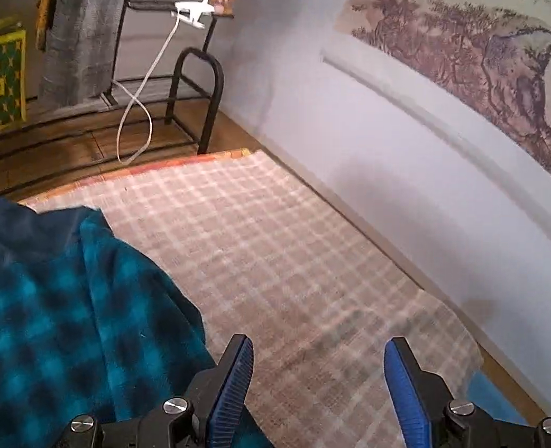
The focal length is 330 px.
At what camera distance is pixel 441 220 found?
994 millimetres

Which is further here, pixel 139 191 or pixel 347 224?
pixel 347 224

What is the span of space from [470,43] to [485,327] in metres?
0.951

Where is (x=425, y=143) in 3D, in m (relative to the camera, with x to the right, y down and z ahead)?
(0.480, -0.275, 0.968)

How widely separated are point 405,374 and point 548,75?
1001 millimetres

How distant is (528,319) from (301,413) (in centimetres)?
92.5

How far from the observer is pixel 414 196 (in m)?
1.051

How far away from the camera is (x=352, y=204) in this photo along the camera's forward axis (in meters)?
1.270

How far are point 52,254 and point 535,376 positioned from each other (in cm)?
136.6

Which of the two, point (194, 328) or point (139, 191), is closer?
point (194, 328)

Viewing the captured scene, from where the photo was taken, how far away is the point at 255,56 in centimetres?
147.1

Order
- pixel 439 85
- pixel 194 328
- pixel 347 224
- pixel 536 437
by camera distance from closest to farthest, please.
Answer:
pixel 536 437
pixel 194 328
pixel 347 224
pixel 439 85

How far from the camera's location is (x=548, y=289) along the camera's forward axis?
28.85 inches

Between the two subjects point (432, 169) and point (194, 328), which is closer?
point (194, 328)

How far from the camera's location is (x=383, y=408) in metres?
0.357

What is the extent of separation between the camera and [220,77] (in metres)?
1.080

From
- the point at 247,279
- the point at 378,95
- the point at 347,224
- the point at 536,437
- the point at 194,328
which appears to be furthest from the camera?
the point at 378,95

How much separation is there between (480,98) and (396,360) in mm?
984

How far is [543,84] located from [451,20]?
34.5 cm

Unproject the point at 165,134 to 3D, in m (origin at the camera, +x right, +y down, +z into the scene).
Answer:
(-0.483, -0.397, 1.339)

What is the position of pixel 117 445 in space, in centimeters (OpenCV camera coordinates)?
(-4.2, 5.3, 6.1)

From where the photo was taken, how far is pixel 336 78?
1165 mm

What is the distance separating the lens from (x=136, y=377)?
0.914 ft
